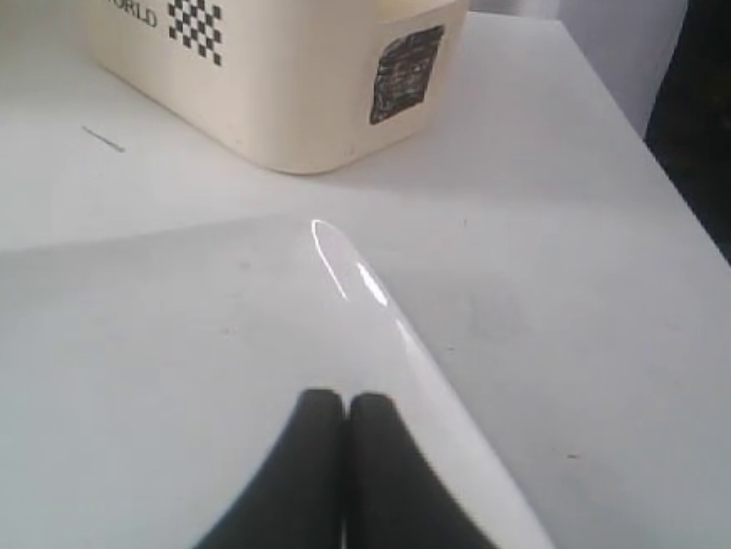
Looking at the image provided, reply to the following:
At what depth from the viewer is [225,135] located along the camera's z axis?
0.476 meters

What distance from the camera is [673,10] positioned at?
835 millimetres

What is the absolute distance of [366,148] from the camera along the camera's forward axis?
488 mm

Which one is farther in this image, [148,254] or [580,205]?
[580,205]

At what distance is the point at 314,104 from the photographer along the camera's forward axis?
0.434 m

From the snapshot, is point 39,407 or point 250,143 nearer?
point 39,407

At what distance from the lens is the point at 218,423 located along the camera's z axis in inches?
12.75

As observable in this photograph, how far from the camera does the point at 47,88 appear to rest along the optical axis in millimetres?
522

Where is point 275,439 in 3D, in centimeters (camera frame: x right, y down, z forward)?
(-3.5, 6.3, 32.1)

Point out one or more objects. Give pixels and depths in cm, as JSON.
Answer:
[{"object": "square bin", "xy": [280, 0], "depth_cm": 38.5}, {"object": "large white plate", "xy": [62, 395], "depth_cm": 32.5}]

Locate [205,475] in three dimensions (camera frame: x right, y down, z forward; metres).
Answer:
(-0.058, 0.073, 0.305)

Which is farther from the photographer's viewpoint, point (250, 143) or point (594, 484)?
point (250, 143)

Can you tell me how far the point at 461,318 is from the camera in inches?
15.56

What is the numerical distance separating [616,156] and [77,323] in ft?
1.179

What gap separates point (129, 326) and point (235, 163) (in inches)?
5.94

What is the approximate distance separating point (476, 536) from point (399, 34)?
15.21 inches

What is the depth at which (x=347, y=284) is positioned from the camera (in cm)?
39.7

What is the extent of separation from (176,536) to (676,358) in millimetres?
240
